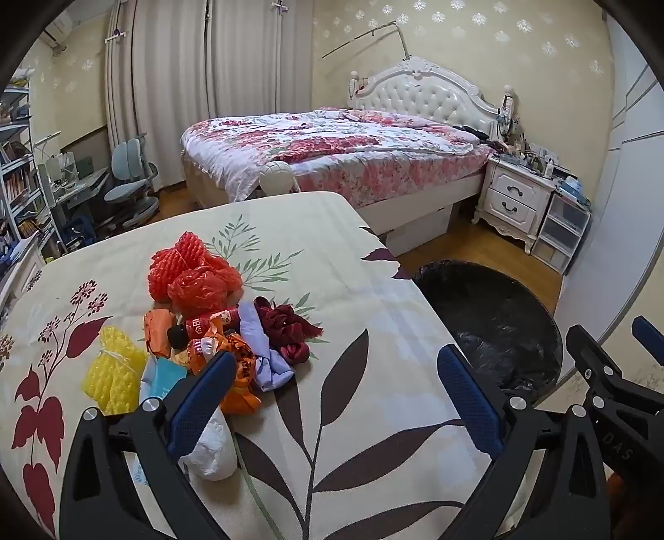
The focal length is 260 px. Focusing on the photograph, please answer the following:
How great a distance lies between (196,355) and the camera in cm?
13.7

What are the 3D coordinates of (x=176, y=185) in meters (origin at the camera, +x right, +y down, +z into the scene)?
(-1.762, -1.047, 2.314)

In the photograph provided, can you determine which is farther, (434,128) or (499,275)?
(434,128)

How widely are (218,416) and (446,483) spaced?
0.154m

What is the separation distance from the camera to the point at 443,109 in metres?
1.743

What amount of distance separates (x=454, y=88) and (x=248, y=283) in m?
2.405

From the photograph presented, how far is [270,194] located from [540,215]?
1.707m

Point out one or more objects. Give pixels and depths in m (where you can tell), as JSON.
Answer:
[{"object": "white tissue", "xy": [212, 449], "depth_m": 0.105}, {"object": "desk chair", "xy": [129, 183], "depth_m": 1.642}, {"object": "red plastic bag", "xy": [203, 287], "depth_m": 0.200}, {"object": "leaf-patterned tablecloth", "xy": [374, 299], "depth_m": 0.248}, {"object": "red foam net", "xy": [179, 266]}, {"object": "small red bottle", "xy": [204, 325]}]

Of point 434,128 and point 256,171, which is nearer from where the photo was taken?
point 256,171

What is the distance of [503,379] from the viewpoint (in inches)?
12.74

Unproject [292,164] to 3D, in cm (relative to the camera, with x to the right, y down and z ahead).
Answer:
(-12.0, -33.5, 68.1)

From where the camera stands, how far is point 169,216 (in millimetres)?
1828

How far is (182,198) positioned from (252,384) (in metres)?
2.595

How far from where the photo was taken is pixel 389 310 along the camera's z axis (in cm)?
23.8

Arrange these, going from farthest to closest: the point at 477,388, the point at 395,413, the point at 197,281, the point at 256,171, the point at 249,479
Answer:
the point at 256,171, the point at 197,281, the point at 395,413, the point at 249,479, the point at 477,388

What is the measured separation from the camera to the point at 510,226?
1491 millimetres

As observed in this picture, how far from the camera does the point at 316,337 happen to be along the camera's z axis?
210 mm

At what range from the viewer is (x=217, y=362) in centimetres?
9.7
